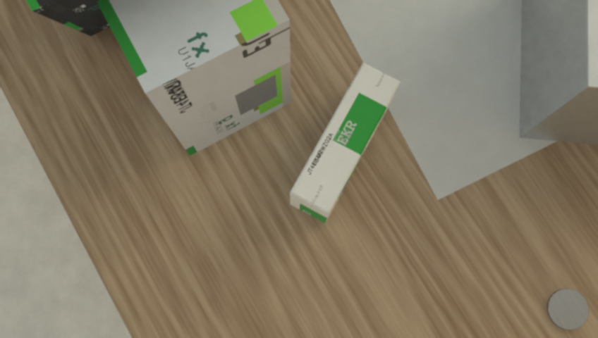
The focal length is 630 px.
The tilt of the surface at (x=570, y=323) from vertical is 90°.
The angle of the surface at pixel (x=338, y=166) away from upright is 90°.
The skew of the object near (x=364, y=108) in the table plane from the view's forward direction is 27°.
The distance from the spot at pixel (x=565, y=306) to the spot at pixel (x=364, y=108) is 14.1 cm.
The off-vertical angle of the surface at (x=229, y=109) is 0°.
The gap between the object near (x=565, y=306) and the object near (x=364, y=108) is 11.6 cm.
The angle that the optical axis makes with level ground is 78°.
